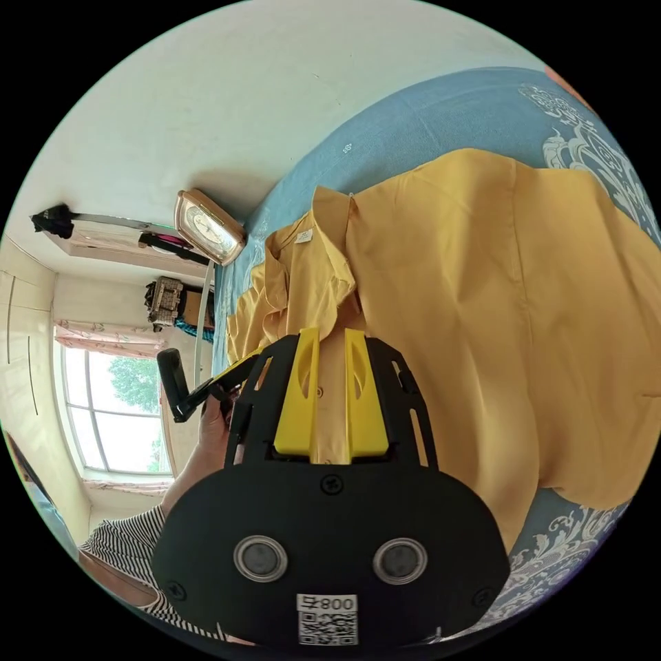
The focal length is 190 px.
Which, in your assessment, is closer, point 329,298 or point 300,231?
point 329,298

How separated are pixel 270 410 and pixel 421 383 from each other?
0.498 ft

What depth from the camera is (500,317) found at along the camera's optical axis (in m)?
0.11

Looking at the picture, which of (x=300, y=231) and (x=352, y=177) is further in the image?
(x=300, y=231)

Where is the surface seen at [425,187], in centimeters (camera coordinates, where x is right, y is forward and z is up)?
(10.7, 16.2, 16.8)

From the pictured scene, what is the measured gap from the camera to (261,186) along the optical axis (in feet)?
1.93

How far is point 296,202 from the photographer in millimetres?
420

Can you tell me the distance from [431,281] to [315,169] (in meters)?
0.44

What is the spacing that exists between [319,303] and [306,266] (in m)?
0.09

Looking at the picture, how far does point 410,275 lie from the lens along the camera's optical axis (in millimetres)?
186

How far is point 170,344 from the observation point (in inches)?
93.36

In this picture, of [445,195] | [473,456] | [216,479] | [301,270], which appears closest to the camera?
[216,479]

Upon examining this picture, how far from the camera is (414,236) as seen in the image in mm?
179

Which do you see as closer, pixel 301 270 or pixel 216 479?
pixel 216 479

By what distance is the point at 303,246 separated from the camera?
0.35m

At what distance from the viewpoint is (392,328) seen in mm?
202

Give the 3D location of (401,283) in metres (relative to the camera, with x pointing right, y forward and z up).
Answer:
(0.076, 0.194, 0.058)

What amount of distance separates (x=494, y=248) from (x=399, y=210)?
0.410 feet

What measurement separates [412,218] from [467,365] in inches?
6.40

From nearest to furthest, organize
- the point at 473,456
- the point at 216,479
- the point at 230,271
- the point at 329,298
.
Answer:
the point at 216,479 → the point at 473,456 → the point at 329,298 → the point at 230,271

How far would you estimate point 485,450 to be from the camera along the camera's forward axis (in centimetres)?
11.2

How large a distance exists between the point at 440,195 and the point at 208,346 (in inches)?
133.31

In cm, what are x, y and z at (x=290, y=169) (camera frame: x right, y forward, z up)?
(-14.1, 51.1, 58.2)
